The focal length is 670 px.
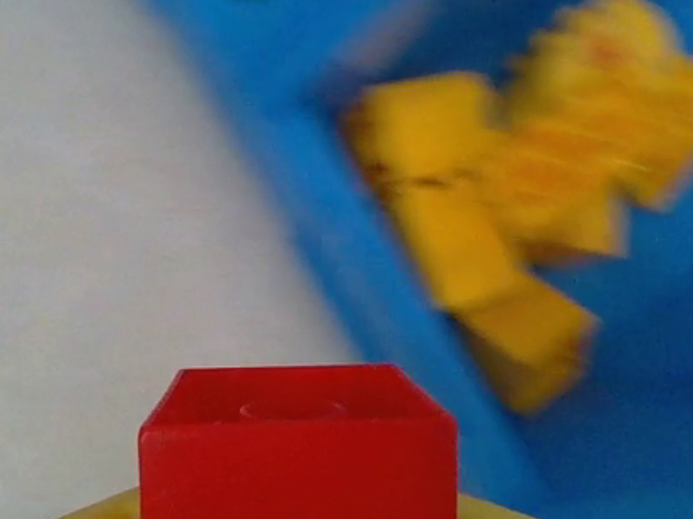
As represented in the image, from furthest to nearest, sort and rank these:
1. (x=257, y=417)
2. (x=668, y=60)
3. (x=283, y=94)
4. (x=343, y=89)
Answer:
(x=668, y=60)
(x=343, y=89)
(x=283, y=94)
(x=257, y=417)

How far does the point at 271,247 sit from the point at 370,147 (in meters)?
0.048

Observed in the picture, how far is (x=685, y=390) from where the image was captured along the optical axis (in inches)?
7.97

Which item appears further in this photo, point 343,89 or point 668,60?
point 668,60

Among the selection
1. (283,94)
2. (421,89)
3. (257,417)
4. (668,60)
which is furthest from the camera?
(668,60)

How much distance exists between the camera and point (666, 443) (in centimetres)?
18.0

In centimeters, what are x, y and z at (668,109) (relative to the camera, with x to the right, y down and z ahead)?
(11.9, -5.5, 25.9)

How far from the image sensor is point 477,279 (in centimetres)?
21.5

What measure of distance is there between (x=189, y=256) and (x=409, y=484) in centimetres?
17.4

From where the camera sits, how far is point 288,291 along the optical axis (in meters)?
0.231

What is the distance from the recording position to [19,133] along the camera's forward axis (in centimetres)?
21.0

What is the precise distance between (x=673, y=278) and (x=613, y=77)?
3.67 inches

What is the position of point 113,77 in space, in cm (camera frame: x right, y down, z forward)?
(-8.0, -6.2, 22.3)

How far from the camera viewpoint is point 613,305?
0.882ft

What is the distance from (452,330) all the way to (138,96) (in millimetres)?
135

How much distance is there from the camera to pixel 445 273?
21.3 centimetres

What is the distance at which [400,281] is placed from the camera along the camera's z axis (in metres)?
0.185

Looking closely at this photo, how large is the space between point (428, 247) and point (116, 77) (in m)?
0.120

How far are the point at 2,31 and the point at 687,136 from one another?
0.247 meters

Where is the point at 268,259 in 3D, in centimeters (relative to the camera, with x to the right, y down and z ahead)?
(-2.7, 0.0, 23.1)

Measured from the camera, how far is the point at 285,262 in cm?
23.3

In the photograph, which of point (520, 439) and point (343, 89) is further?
point (520, 439)

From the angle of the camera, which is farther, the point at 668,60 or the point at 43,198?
the point at 668,60
